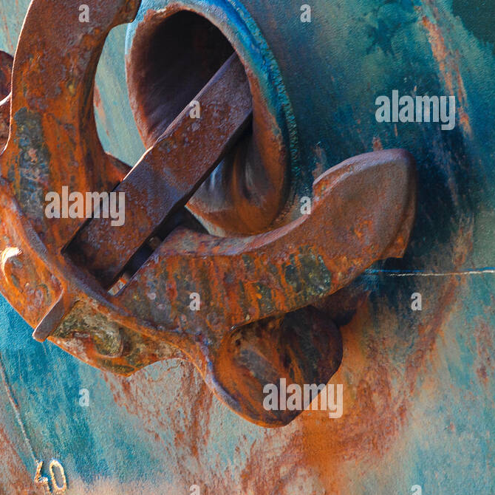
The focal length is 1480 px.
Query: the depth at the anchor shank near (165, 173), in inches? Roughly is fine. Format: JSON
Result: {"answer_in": 185}
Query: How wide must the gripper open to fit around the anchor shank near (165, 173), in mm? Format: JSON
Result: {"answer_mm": 195}
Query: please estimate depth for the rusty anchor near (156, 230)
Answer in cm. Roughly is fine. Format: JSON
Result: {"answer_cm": 464}
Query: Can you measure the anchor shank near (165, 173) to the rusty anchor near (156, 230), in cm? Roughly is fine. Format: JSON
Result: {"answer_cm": 19}
